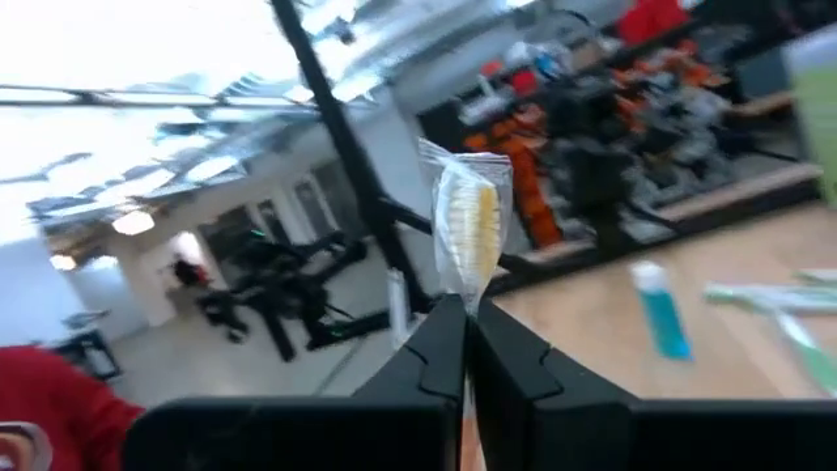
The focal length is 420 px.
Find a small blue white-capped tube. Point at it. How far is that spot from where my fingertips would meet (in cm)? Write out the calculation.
Where the fingertips would meet: at (460, 310), depth ≈ 10.9 cm
Small blue white-capped tube: at (649, 274), depth ≈ 39.5 cm
Ahead = object depth - fingertip depth = 39.5 - 10.9 = 28.6 cm
Right of the fingertips ≈ 20.5 cm
Down from the fingertips ≈ 1.5 cm
Straight-line distance = √(ahead² + right² + down²) = √(28.6² + 20.5² + 1.5²) = 35.2 cm
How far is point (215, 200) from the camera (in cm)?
477.0
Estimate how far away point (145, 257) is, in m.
4.614
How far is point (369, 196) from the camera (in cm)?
75.6
